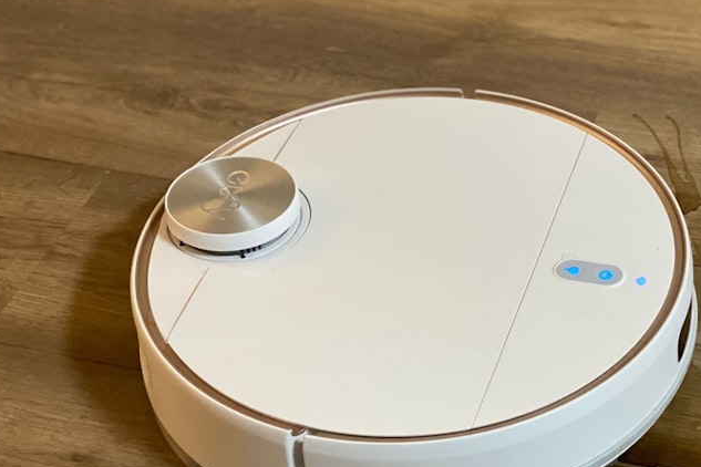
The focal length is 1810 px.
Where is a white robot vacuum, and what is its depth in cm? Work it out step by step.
Pixel: (414, 307)
Edges: (140, 333), (689, 280)
Size in the image = sqrt((689 - 140)^2 + (333 - 280)^2) = 552 px
Physical size: about 34.5 cm
Depth = focal length * physical size / size in the image = 1810 * 34.5 / 552 = 113.1 cm
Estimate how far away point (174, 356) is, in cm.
111.0
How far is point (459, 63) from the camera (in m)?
1.491
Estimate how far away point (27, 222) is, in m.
1.344
